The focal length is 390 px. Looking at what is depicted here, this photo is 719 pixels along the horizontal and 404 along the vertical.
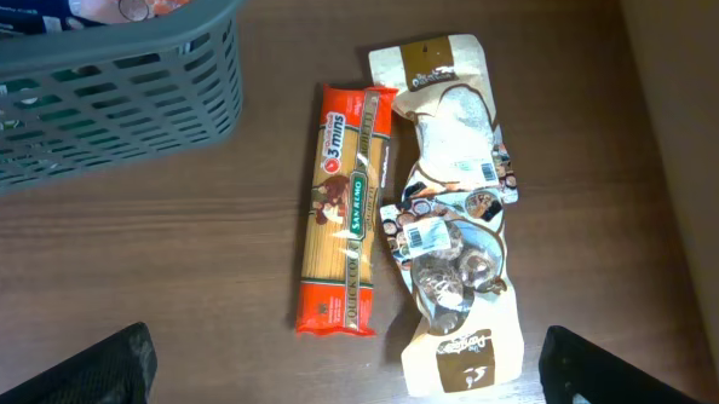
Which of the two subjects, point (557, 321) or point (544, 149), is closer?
point (557, 321)

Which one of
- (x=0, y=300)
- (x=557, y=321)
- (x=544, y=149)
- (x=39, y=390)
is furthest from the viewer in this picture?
(x=544, y=149)

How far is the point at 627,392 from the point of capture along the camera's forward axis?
0.222ft

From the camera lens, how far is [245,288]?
1.475ft

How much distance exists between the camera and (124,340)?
3.22 inches

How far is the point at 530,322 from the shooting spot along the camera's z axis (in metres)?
0.492

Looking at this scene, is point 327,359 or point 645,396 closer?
point 645,396

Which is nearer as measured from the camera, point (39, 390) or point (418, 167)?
point (39, 390)

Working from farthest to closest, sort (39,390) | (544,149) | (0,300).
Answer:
1. (544,149)
2. (0,300)
3. (39,390)

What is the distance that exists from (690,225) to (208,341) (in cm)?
62.9

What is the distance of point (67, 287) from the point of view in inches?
16.61

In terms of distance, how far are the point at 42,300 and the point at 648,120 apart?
31.99 inches

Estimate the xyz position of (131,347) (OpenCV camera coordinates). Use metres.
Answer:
(-0.050, 0.032, 0.084)

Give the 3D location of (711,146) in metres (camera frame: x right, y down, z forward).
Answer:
(0.433, -0.068, 0.492)

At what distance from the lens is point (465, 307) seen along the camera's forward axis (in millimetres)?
450

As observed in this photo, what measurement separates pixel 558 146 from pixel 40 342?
26.39 inches

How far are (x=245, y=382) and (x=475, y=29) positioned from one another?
1.804 ft

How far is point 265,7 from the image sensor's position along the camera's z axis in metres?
0.522

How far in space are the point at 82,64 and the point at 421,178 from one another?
1.176ft

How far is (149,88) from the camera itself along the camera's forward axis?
0.916 ft

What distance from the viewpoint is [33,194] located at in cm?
43.5

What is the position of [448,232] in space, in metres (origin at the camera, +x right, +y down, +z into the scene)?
(0.105, 0.037, 0.469)

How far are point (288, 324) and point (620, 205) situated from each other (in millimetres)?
468
